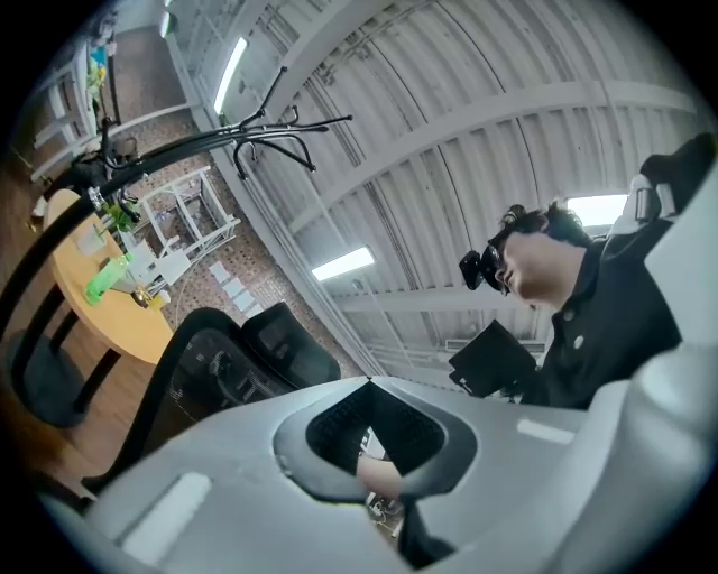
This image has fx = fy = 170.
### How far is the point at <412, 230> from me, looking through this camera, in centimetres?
Approx. 187.3 cm

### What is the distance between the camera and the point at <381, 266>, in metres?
Approx. 2.456 m

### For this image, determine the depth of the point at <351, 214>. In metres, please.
Approx. 2.167 m

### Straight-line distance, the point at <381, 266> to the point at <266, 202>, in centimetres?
Approx. 212.1 cm

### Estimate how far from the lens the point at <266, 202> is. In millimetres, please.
Approx. 2328 mm

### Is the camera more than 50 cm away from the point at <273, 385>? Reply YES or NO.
NO

